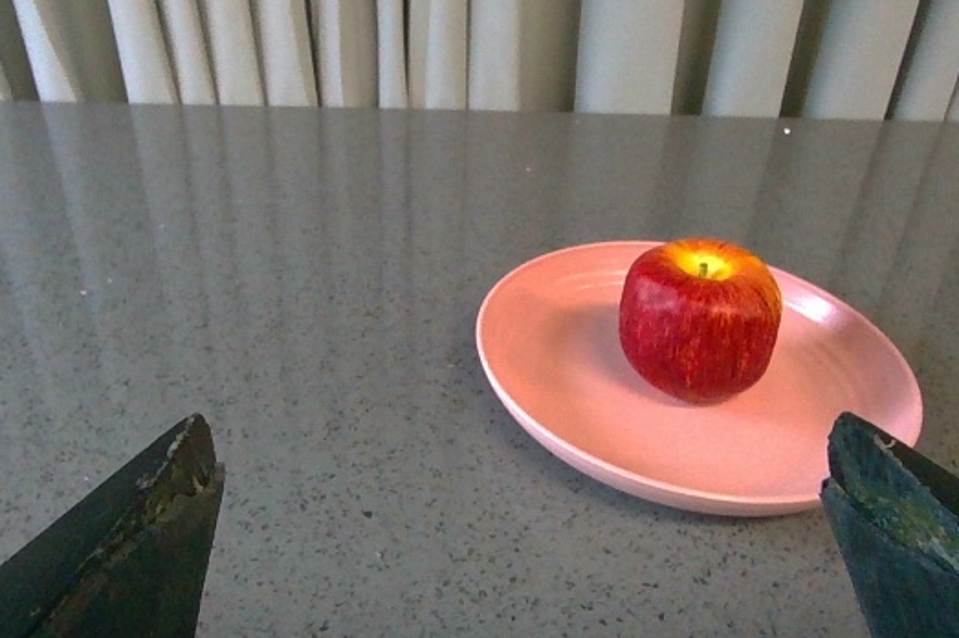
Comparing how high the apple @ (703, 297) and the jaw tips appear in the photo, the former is higher.
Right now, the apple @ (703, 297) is 22.6 centimetres from the gripper tips.
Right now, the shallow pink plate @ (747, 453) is 25.1 centimetres from the gripper tips.
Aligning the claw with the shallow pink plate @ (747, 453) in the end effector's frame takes 12.2 centimetres to the right and 15.6 centimetres down.
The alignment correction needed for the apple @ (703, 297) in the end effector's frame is 10.0 centimetres to the right and 9.3 centimetres down.
